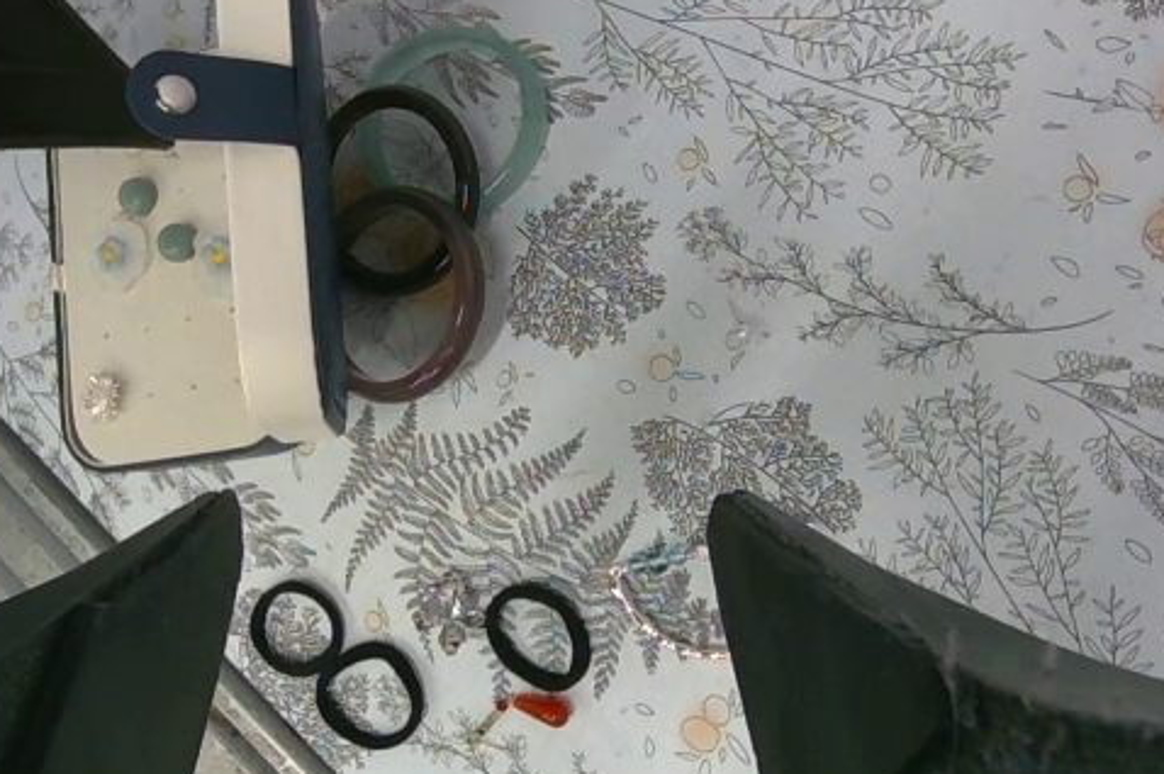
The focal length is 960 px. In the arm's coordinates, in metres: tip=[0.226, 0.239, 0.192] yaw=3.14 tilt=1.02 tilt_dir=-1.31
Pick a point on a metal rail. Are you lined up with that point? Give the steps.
Metal rail: pixel (15, 526)
Where the gripper would land if it went straight down: (696, 493)
Error right in the picture ≈ -0.307 m
Error up in the picture ≈ -0.017 m
Picture right, in the arm's axes = (cos(yaw), sin(yaw)) = (cos(3.14), sin(3.14)) = (-1.000, 0.002)
Picture up, in the arm's axes = (-sin(yaw), cos(yaw)) = (-0.002, -1.000)
Move = error right · picture right + error up · picture up = -0.307 · (-1.000, 0.002) + (-0.017) · (-0.002, -1.000) = (0.307, 0.016) m
Goal = tip + move = (0.226, 0.239) + (0.307, 0.016) = (0.533, 0.255) m
Distance to move = √(0.307² + 0.016²) = 0.307 m
Lined up (within 0.02 m)? 0.307 ≥ 0.02, so no
